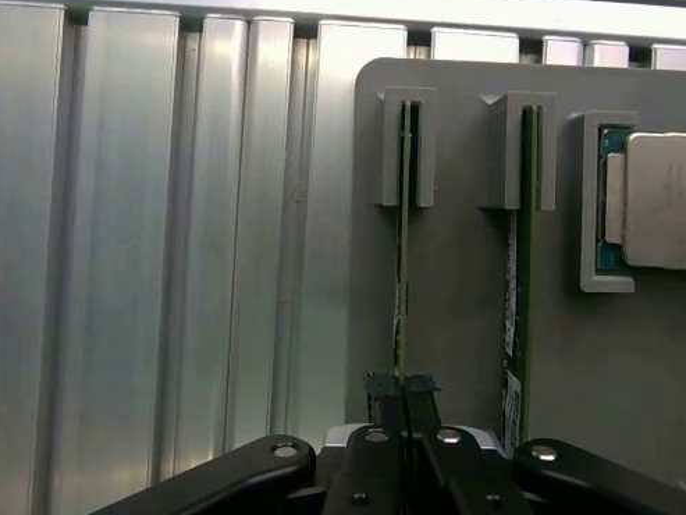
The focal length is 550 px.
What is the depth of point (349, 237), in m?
0.19
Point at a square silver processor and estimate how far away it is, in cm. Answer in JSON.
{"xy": [682, 191], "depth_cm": 17.3}
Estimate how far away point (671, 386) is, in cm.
18.5
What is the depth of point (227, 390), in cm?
18.7
